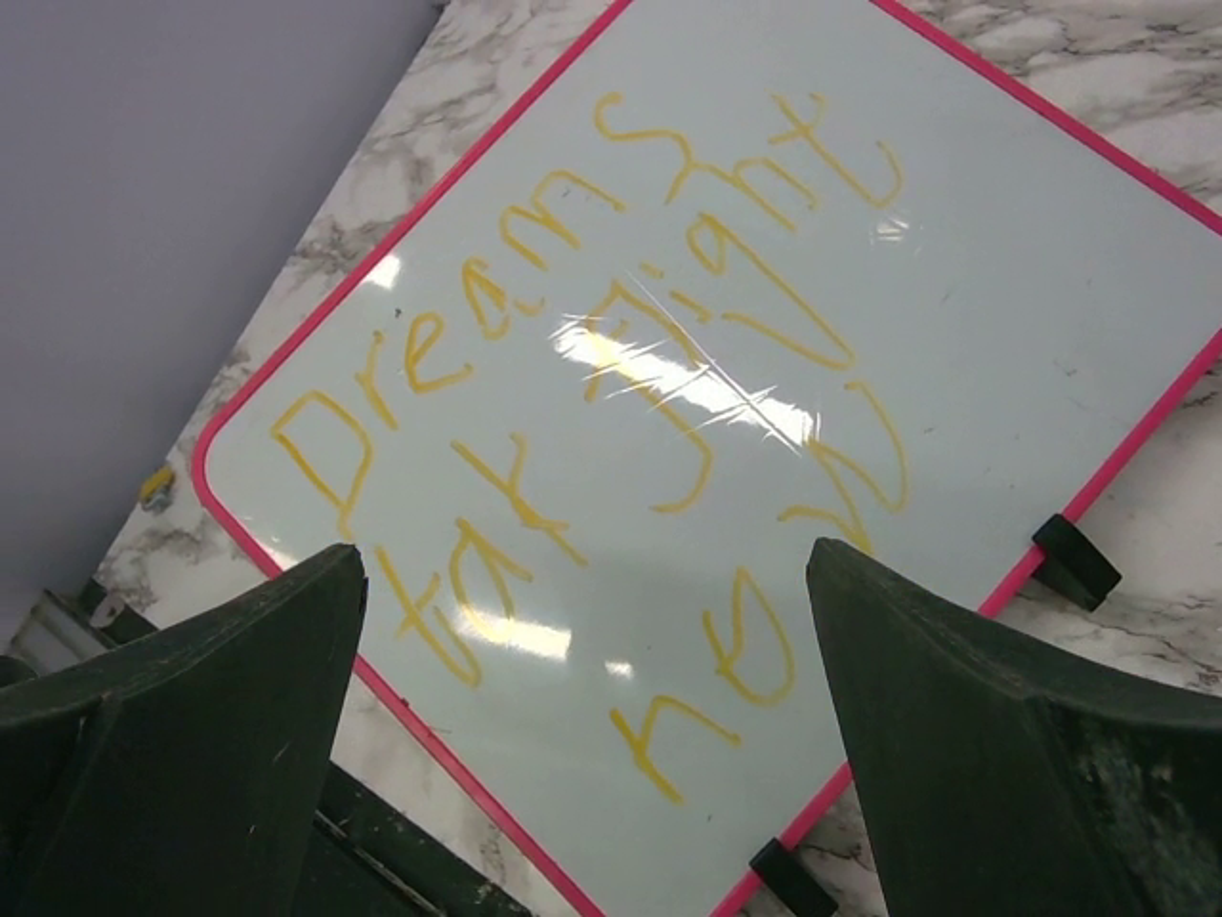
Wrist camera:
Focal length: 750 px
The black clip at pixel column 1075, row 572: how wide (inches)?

about 1.2 inches

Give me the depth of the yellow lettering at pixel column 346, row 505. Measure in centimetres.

about 29.9 centimetres

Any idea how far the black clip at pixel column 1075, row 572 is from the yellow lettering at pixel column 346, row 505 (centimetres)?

about 27.2 centimetres

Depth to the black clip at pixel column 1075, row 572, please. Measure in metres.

about 0.260 metres

